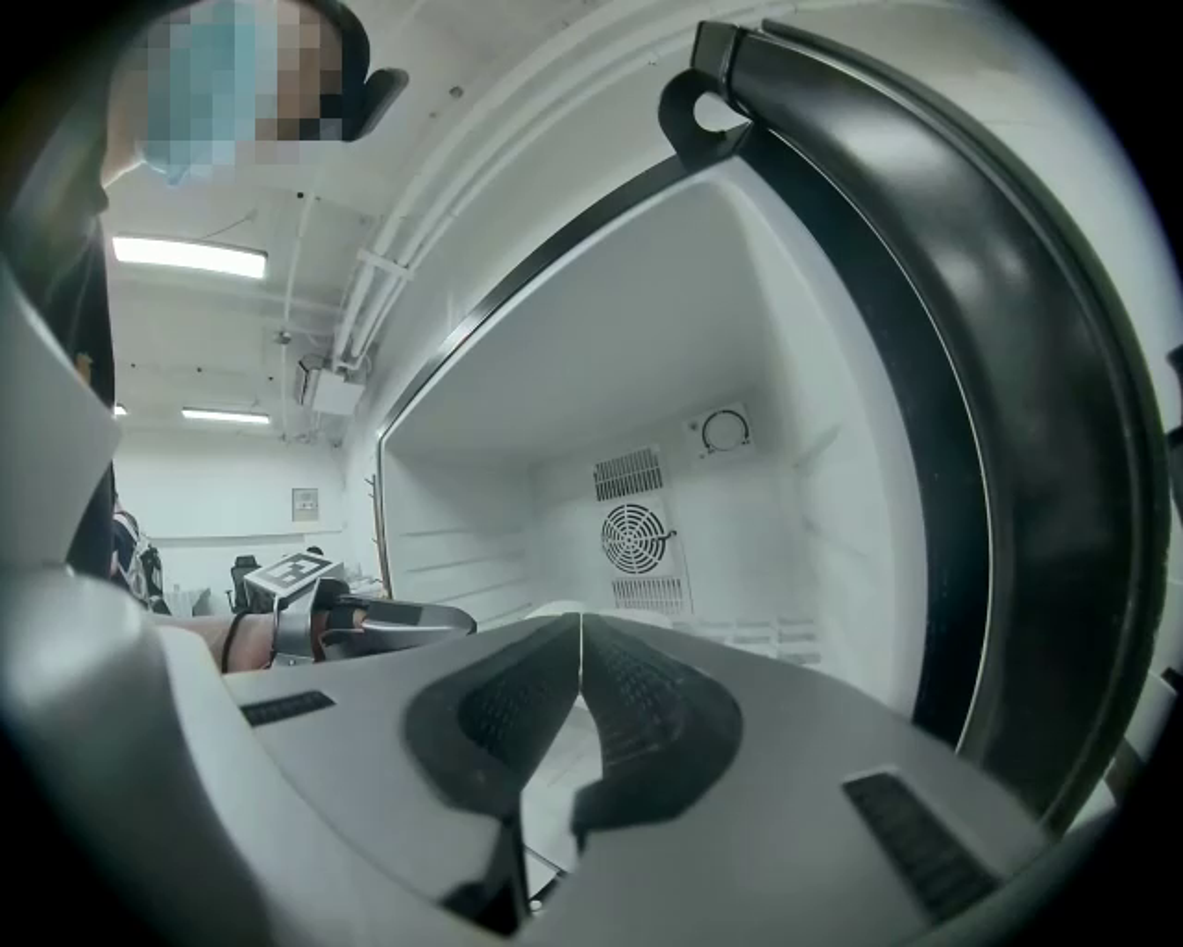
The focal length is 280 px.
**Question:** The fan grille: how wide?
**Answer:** The true width of the fan grille is 0.079 metres.

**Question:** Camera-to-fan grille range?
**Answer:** The estimated depth of the fan grille from the camera is 0.300 metres.

